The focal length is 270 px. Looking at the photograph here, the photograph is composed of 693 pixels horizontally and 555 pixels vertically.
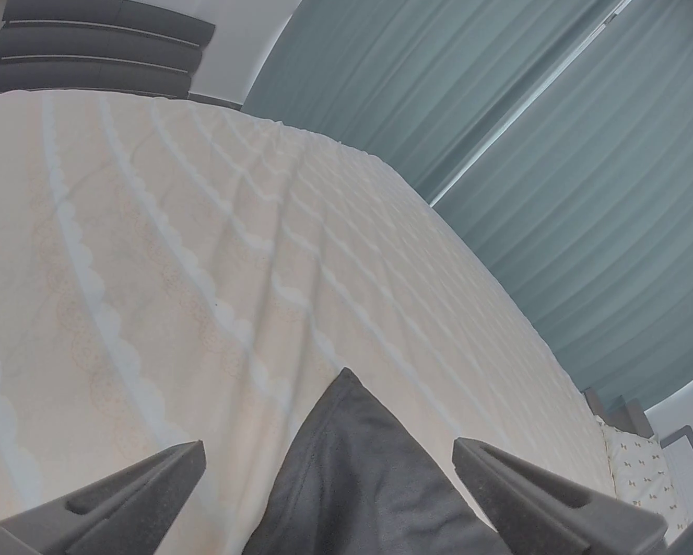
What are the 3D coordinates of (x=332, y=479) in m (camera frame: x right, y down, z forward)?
(-0.007, 0.128, 0.144)

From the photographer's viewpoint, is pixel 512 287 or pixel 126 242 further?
pixel 512 287

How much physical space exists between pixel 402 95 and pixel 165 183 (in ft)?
4.97

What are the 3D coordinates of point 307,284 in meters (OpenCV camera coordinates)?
(-0.039, 0.006, 0.266)

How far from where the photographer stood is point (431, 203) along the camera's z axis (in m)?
1.43

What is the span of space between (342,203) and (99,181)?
0.37m

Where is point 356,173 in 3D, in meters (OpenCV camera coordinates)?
(0.029, -0.283, 0.721)

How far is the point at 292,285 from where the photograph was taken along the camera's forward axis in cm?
25.1

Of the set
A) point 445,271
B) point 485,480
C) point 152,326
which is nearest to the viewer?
point 485,480

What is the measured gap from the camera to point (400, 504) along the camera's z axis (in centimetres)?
14.4

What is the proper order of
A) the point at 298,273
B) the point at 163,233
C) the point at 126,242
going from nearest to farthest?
the point at 126,242, the point at 163,233, the point at 298,273

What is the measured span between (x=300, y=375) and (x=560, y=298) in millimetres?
1538

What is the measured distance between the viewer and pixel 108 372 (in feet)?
0.36

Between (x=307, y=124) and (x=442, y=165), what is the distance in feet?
2.97

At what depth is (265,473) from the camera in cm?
12.5

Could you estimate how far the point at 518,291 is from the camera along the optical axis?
131.8cm

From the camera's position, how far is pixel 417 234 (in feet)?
2.20

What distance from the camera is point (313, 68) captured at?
1533mm

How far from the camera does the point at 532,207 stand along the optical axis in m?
1.20

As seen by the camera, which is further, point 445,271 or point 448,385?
point 445,271

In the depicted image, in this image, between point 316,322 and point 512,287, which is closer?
point 316,322

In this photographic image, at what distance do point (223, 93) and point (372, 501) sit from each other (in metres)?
2.36

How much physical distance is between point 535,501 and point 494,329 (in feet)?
2.05
